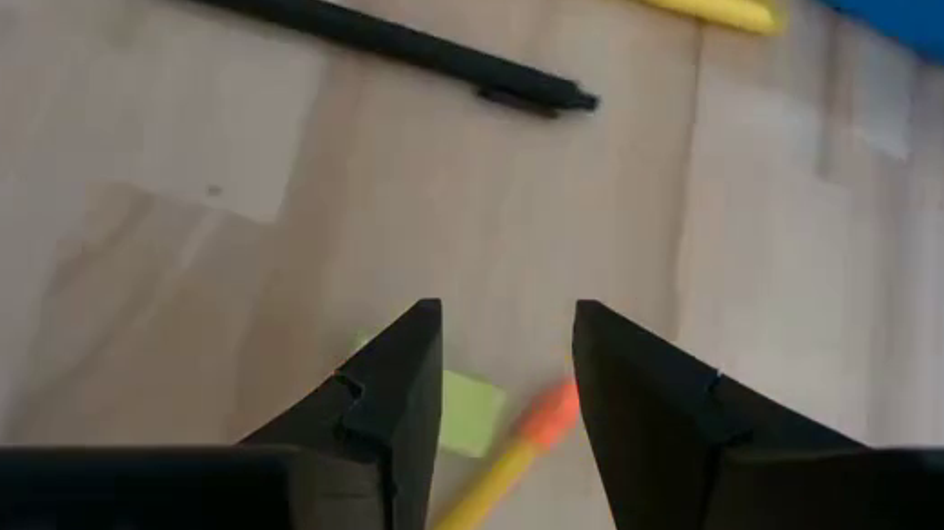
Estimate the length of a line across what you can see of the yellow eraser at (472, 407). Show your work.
Real size ≈ 2.1 cm
Edges: (468, 454), (475, 378)
Apparent size = sqrt((475 - 468)^2 + (454 - 378)^2) = 76 px
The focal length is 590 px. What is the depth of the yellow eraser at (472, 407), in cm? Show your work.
Depth = focal length * real size / apparent size = 590 * 2.1 / 76 = 16.3 cm
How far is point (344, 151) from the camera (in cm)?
16.8
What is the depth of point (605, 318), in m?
0.097
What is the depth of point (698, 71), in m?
0.229
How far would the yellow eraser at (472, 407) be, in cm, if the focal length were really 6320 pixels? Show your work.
Depth = focal length * real size / apparent size = 6320 * 2.1 / 76 = 174.6 cm
